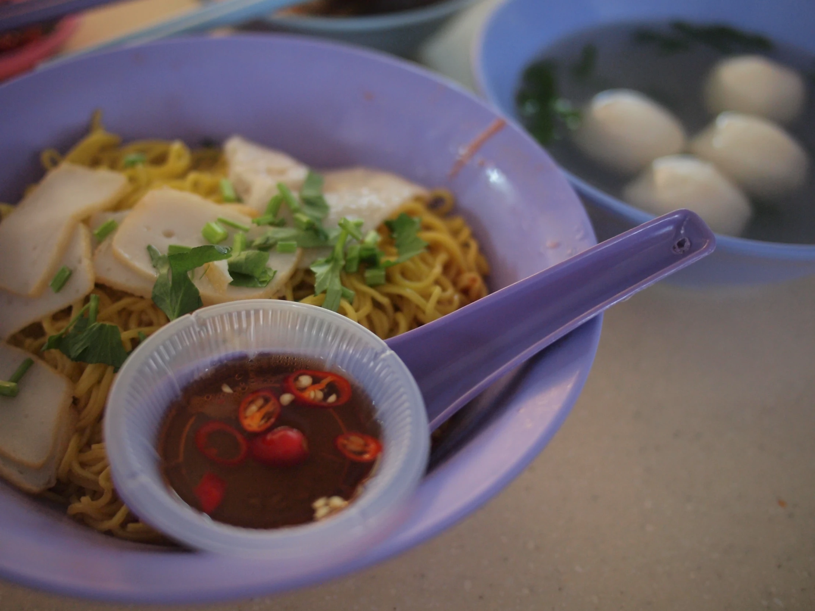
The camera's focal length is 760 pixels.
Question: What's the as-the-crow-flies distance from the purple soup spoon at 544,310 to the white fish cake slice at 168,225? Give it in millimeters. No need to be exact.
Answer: 97 millimeters

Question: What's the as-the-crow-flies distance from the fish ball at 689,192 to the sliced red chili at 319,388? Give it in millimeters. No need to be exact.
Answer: 138 millimeters

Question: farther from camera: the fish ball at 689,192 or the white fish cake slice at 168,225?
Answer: the fish ball

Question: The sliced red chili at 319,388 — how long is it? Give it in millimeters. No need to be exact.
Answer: 14 millimeters

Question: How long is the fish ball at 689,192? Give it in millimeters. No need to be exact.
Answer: 38 millimeters

